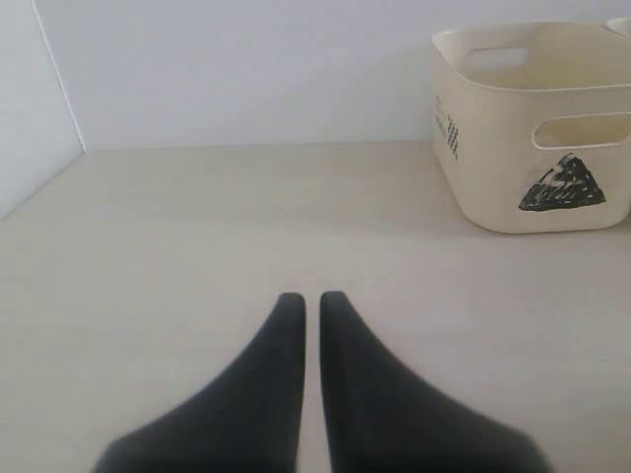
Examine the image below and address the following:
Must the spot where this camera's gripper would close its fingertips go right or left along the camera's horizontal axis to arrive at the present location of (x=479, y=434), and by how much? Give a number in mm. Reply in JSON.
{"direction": "right", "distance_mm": 18}

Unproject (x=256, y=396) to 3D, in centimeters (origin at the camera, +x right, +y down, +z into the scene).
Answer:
(-0.8, 2.6, 7.0)

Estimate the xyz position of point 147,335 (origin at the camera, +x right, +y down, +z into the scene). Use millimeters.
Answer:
(-128, 93, 377)

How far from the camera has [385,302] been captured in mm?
389

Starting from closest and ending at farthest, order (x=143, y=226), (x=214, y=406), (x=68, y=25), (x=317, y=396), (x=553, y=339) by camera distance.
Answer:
(x=214, y=406), (x=317, y=396), (x=553, y=339), (x=143, y=226), (x=68, y=25)

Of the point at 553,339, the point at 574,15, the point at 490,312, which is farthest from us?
the point at 574,15

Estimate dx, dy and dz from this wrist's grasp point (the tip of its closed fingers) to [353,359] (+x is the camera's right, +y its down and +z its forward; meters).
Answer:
(0.005, -0.007, -0.037)

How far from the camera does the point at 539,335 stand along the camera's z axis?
34.8 centimetres

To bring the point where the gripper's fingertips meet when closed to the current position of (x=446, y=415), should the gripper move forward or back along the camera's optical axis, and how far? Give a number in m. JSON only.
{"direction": "back", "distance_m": 0.056}

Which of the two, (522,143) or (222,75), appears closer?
(522,143)

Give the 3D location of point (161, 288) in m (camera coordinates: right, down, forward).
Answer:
(-0.133, 0.064, 0.425)

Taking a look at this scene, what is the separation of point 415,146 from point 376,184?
0.397 ft

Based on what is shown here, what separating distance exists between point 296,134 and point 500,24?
283 millimetres

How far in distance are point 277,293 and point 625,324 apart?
0.260 m

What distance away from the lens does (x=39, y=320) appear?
401 mm

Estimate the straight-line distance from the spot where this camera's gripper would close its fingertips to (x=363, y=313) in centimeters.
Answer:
26.6

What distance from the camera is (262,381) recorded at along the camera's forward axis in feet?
0.246

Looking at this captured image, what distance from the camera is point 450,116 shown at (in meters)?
0.481

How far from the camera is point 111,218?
53.7 centimetres

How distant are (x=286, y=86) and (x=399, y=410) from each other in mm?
602

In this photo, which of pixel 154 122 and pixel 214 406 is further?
pixel 154 122

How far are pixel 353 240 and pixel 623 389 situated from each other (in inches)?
9.37

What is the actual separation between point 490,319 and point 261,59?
423 millimetres

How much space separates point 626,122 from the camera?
473mm

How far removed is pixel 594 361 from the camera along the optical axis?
325 millimetres

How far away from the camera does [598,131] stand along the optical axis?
1.680 ft
